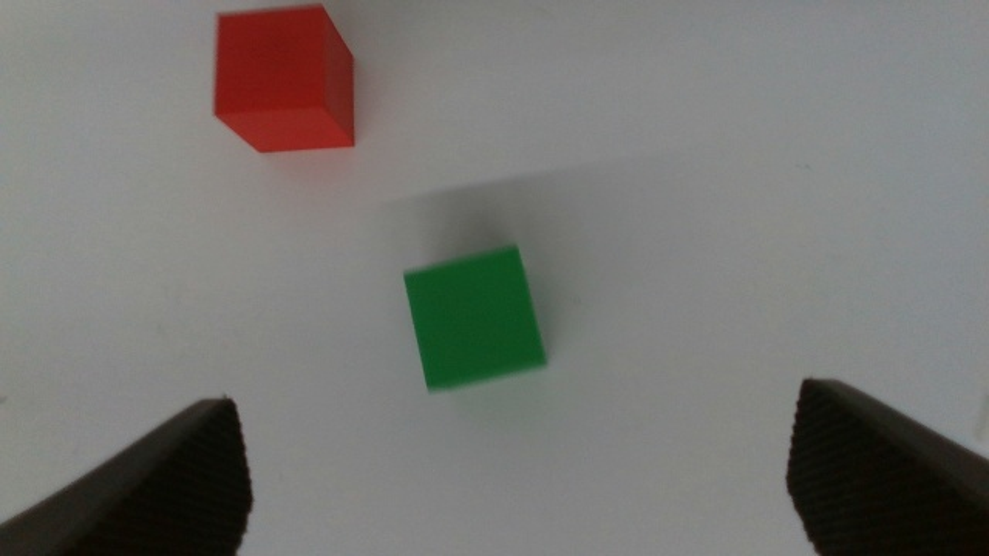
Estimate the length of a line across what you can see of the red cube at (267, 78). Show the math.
True span ≈ 6.5 cm
Edges: (215, 78), (353, 78)
Span in the image = 353 − 215 = 138 px
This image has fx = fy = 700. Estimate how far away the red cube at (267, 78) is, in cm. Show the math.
Distance from the camera = focal length × true span ÷ span in the image = 700 × 6.5 ÷ 138 = 33.0 cm
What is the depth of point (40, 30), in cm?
39.0
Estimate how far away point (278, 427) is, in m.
0.331
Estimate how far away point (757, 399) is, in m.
0.313
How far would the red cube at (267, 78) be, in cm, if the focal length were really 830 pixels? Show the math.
Distance from the camera = focal length × true span ÷ span in the image = 830 × 6.5 ÷ 138 = 39.1 cm
